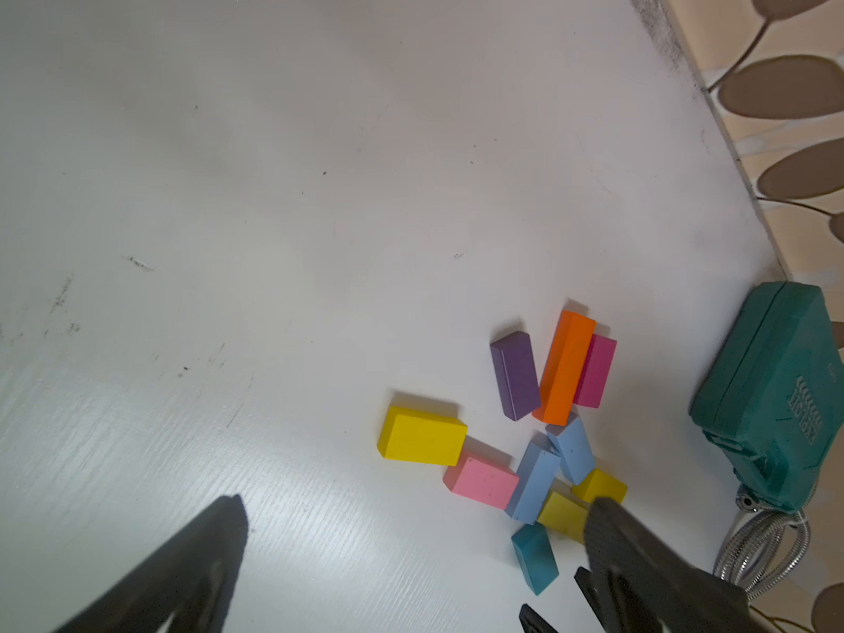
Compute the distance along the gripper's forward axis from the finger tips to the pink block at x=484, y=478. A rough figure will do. That'd be 13 centimeters.
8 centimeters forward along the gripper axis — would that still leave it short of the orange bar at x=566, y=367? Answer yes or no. Yes.
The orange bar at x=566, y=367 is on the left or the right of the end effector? My answer: right.
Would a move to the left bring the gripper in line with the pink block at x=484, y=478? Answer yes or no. No.
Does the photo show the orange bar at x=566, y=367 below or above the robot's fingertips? In the photo, the orange bar at x=566, y=367 is above the robot's fingertips.
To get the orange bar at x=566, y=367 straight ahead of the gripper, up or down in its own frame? Shift down.
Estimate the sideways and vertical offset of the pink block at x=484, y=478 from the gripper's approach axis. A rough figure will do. You'd move 5 centimeters right and 14 centimeters down.
